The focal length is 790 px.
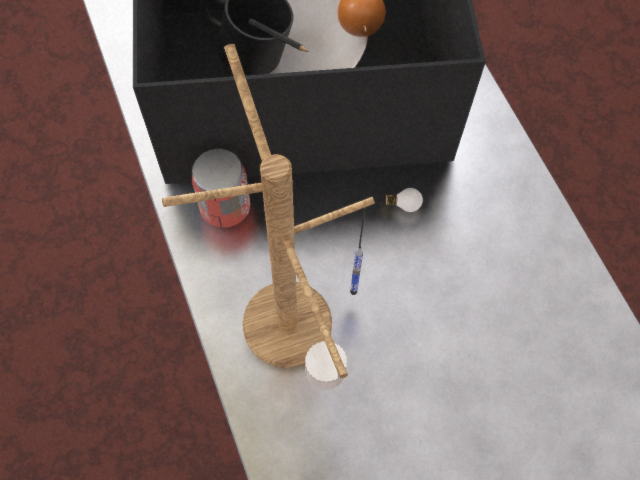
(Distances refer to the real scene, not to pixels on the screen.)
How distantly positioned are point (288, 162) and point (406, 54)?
59.3 cm

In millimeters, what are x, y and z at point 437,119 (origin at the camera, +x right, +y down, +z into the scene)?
(149, -153, 1002)

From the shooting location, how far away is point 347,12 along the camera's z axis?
1.011 meters

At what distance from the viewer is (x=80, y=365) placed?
1.756m

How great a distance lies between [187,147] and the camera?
39.51 inches

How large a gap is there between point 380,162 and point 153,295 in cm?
90.9

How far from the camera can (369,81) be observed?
36.04 inches

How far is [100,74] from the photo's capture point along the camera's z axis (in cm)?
209.2

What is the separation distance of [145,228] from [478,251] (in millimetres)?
1064

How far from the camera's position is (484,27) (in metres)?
2.175

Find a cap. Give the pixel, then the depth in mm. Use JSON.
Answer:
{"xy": [323, 367], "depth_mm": 681}

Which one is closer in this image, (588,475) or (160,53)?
(588,475)

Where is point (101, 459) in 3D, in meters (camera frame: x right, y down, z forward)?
(-0.461, 0.463, 1.670)

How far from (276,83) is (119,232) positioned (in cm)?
109.6

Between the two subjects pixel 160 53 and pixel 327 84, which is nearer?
pixel 327 84

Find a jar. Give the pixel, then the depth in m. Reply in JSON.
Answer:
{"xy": [221, 175], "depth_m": 0.973}

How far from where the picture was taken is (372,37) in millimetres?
1189

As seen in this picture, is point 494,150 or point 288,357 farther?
point 494,150

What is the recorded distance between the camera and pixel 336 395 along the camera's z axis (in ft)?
3.148
